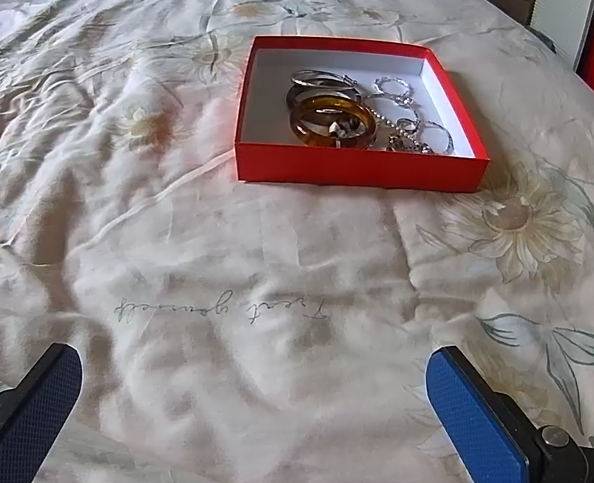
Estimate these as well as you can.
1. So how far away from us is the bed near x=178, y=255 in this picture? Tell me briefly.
From the lens, the bed near x=178, y=255 is about 27.3 cm away.
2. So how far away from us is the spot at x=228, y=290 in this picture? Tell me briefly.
From the lens, the spot at x=228, y=290 is about 25.0 cm away.
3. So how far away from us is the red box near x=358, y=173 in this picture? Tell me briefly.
From the lens, the red box near x=358, y=173 is about 30.9 cm away.
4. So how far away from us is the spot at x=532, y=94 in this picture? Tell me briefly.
From the lens, the spot at x=532, y=94 is about 40.5 cm away.
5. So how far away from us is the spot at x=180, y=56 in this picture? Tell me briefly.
From the lens, the spot at x=180, y=56 is about 46.4 cm away.
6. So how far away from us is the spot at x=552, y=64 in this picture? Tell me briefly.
From the lens, the spot at x=552, y=64 is about 47.5 cm away.
